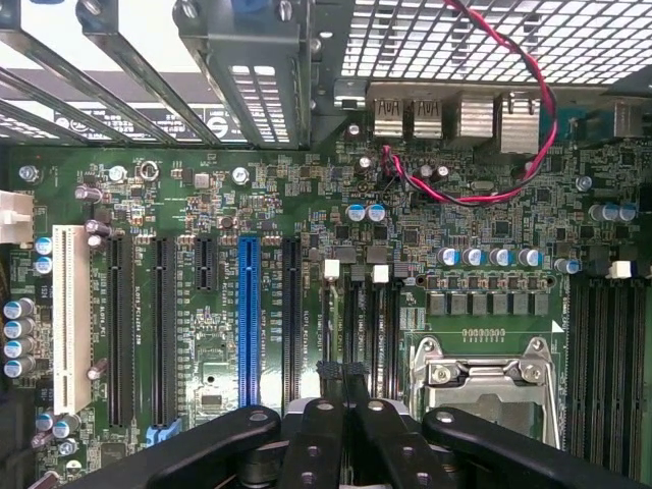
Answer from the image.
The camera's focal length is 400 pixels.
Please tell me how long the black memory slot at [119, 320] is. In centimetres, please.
8.8
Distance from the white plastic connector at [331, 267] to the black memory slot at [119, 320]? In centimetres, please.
10.4
